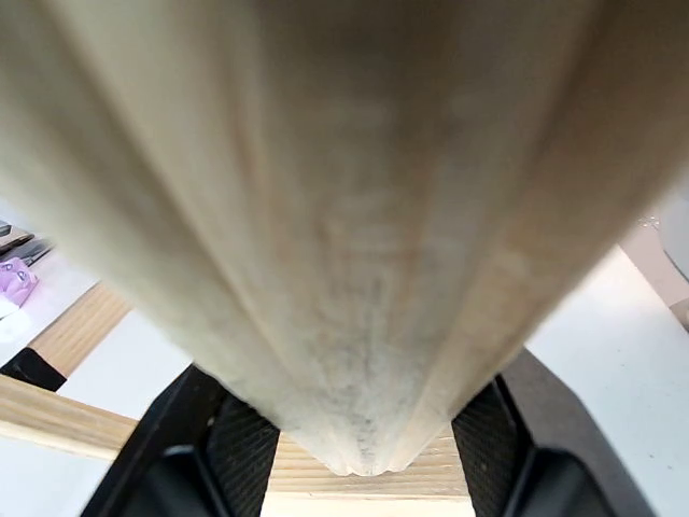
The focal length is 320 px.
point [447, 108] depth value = 40 mm
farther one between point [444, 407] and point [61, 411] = Point [61, 411]
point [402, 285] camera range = 47 mm
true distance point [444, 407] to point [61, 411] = 189 mm
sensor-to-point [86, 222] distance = 48 mm
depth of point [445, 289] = 47 mm
